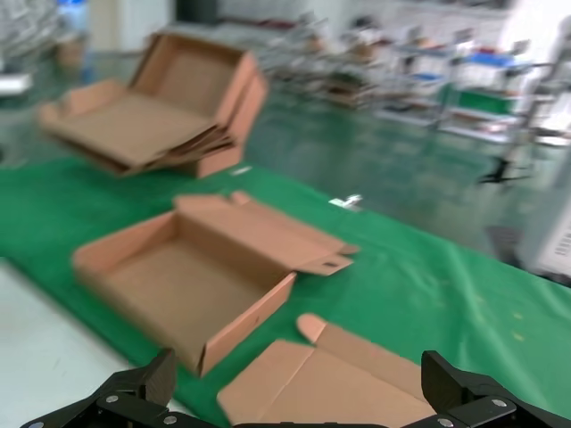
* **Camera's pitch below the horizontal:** 28°
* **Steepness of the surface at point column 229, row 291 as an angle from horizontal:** 1°
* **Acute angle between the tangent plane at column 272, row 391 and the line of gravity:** 69°
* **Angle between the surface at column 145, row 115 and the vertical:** 77°
